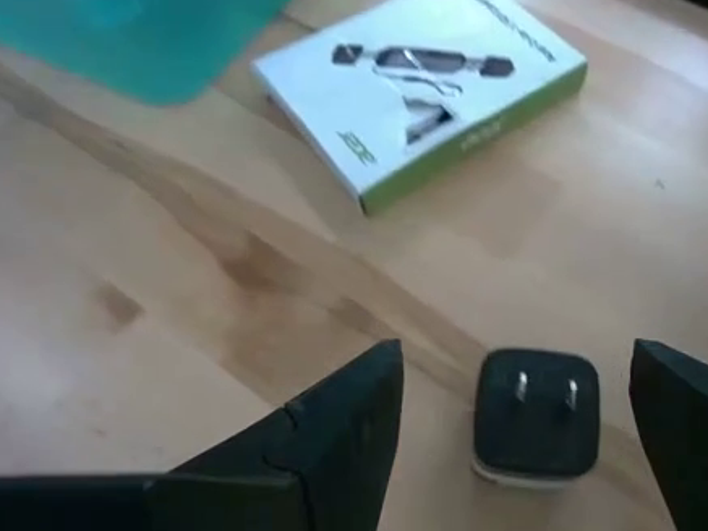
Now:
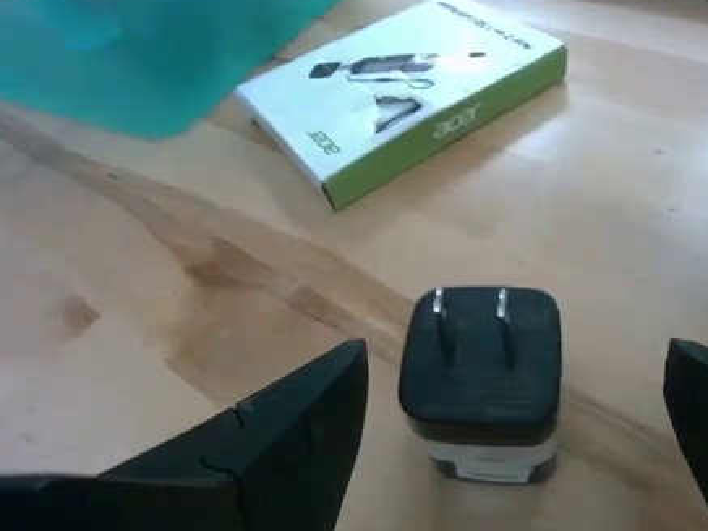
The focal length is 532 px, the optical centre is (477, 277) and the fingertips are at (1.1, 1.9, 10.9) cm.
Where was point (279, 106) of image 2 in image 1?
[303, 92]
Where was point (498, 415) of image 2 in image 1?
[549, 465]
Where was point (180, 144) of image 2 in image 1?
[188, 114]
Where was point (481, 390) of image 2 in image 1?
[538, 445]
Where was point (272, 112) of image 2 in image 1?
[298, 101]
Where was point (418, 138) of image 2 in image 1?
[448, 152]
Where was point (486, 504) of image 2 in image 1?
[513, 501]
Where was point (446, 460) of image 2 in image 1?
[492, 479]
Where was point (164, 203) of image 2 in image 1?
[184, 186]
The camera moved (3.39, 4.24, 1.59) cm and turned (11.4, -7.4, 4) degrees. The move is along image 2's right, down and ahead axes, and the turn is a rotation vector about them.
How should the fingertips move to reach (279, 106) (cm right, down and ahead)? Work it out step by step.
Same point in image 1: (303, 92)
Lens distortion: small
Without the rotation = (303, 92) rotated by (-11.4, 7.4, -4) degrees = (374, 218)
Shift in y = 218 - 106 = 112 px
Pixels from centre = 218 - 277 = -59 px
Depth = (focal length · move down - pixels from centre · move ahead) / shift = (532 · 4.24 - (-59) · 1.59) / 112 = (2255.68 - (-93.81)) / 112 = 2349.49 / 112 = 21.0 cm
Right of the camera = (x - centre x) · depth / focal length = (279 - 477) · 21.0 / 532 = -7.8 cm
Down from the camera = (y - centre y) · depth / focal length = (106 - 277) · 21.0 / 532 = -6.8 cm
From the fingertips = (right, down, depth) - fingertips = (-7.8, -6.8, 21.0) - (1.1, 1.9, 10.9) = (-8.9, -8.7, 10.1) cm
If I closed now, would that point be between the fingertips? no
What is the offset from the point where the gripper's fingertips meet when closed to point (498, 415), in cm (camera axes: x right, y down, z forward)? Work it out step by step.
Same point in image 1: (549, 465)
Lens distortion: small
Without the rotation = (549, 465) rotated by (-11.4, 7.4, -4) degrees = (651, 594)
Shift in y = 594 - 415 = 179 px
Pixels from centre = 594 - 277 = 317 px
Depth = (focal length · move down - pixels from centre · move ahead) / shift = (532 · 4.24 - 317 · 1.59) / 179 = (2255.68 - 504.03) / 179 = 1751.65 / 179 = 9.8 cm
Right of the camera = (x - centre x) · depth / focal length = (498 - 477) · 9.8 / 532 = 0.4 cm
Down from the camera = (y - centre y) · depth / focal length = (415 - 277) · 9.8 / 532 = 2.5 cm
From the fingertips = (right, down, depth) - fingertips = (0.4, 2.5, 9.8) - (1.1, 1.9, 10.9) = (-0.7, 0.6, -1.1) cm
If I closed now, would that point be between the fingertips? yes
